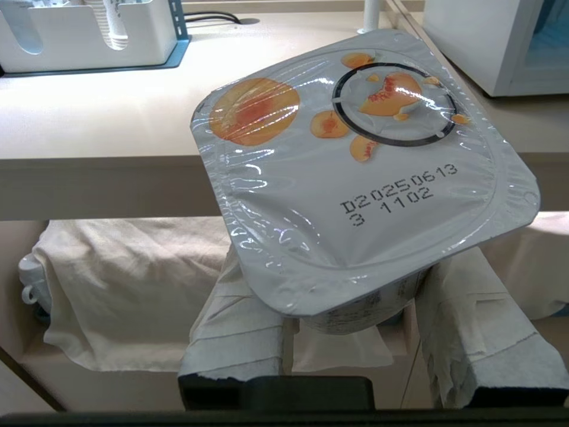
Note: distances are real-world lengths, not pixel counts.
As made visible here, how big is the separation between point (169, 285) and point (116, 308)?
131 millimetres

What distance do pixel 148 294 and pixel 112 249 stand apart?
11.4 centimetres

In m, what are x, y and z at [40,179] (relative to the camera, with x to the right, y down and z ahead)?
(-0.298, -0.042, 0.500)

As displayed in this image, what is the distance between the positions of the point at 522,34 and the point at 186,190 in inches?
18.30

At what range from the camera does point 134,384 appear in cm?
84.7

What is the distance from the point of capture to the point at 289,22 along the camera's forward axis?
2.947ft

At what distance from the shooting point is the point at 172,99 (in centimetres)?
59.5

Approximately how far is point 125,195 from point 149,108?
14.0 cm

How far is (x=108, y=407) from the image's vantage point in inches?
36.00

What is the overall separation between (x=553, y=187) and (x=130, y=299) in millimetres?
775

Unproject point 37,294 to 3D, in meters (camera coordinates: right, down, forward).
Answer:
(-0.488, 0.161, 0.807)

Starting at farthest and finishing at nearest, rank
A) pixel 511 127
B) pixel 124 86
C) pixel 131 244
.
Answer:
pixel 131 244
pixel 124 86
pixel 511 127

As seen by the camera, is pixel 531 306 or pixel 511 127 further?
pixel 531 306

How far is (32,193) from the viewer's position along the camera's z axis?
0.52m

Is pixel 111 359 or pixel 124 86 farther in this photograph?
pixel 111 359

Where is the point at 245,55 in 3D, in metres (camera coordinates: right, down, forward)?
(-0.072, -0.296, 0.734)

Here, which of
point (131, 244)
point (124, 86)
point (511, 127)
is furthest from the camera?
point (131, 244)

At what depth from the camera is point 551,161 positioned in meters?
0.44

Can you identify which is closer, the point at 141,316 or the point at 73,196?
the point at 73,196

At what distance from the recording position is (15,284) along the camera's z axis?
81.9 centimetres

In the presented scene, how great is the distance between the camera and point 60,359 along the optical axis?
0.83 m

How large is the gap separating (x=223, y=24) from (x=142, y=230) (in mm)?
506

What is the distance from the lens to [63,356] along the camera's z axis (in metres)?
0.84
